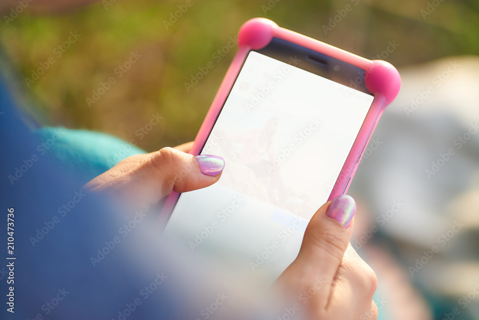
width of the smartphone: 7.6 centimeters
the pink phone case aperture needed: 8.6 centimeters
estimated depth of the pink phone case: 22.2 centimeters
